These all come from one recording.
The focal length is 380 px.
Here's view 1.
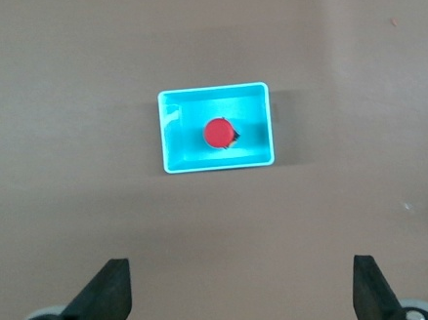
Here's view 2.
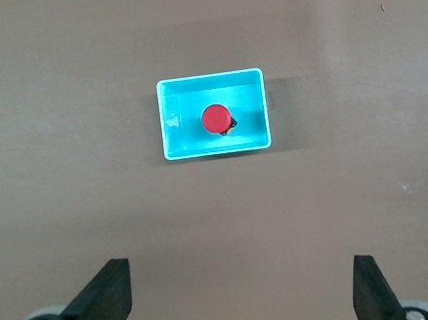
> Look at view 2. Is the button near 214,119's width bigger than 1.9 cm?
yep
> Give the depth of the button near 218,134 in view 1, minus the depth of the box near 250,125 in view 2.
-9.0 cm
